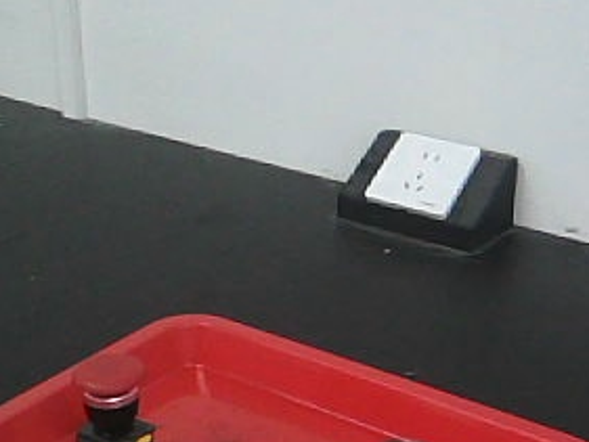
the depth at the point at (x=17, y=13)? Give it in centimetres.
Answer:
Looks like 130.2 centimetres.
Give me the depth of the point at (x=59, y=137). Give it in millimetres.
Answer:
Roughly 1214 millimetres.
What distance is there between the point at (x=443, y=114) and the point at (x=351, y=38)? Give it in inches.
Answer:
It's about 4.8 inches.
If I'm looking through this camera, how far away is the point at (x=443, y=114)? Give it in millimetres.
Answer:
It's about 1001 millimetres away.
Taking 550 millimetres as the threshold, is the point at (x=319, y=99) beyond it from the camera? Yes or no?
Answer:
yes
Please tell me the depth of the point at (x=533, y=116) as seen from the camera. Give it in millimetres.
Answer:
Roughly 946 millimetres.
